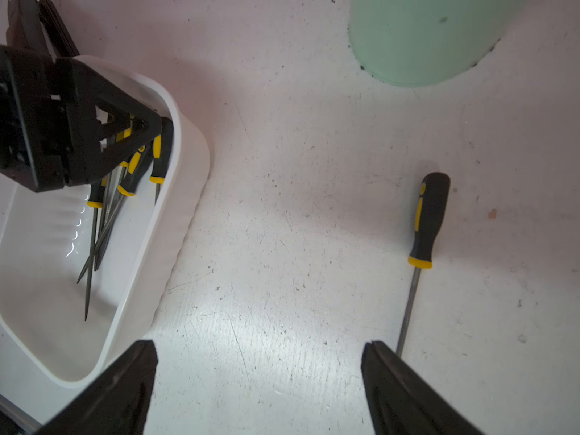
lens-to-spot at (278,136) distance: 8.7 in.
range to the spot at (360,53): 7.6 in.
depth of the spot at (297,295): 8.3 in.
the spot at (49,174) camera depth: 5.0 in.
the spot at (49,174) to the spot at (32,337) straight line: 6.9 in.
